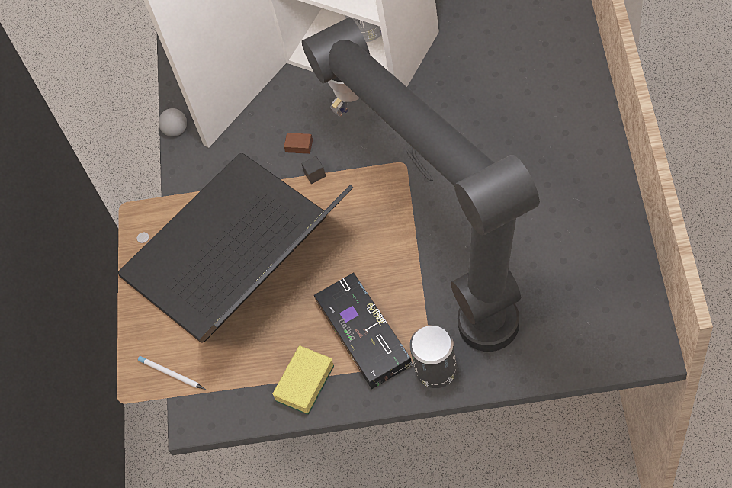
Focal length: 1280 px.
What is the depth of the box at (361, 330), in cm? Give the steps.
Real span ≈ 8.6 cm
Edge pixels: (342, 343), (383, 317)
Span in the image = √((383 − 342)² + (343 − 317)²) = 49 px
Depth = focal length × real span ÷ span in the image = 1280 × 8.6 ÷ 49 = 224.7 cm
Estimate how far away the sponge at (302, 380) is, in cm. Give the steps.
Real span ≈ 10.9 cm
Edge pixels: (289, 406), (317, 352)
Span in the image = √((317 − 289)² + (406 − 352)²) = 61 px
Depth = focal length × real span ÷ span in the image = 1280 × 10.9 ÷ 61 = 228.7 cm
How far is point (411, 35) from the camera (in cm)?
249.1
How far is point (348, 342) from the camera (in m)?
2.265
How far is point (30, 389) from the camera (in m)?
2.591
